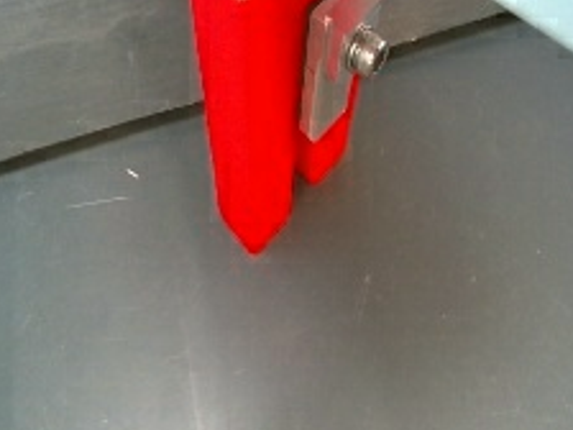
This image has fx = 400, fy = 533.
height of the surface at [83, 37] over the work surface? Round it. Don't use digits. Three centimetres
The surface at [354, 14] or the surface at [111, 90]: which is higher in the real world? The surface at [354, 14]
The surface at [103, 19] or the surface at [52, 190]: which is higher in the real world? The surface at [103, 19]
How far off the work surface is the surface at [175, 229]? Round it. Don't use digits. Zero centimetres
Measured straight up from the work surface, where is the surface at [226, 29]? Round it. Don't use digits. Eight centimetres
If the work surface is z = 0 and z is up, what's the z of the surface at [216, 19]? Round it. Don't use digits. Eight centimetres
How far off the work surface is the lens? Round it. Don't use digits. Sixteen centimetres
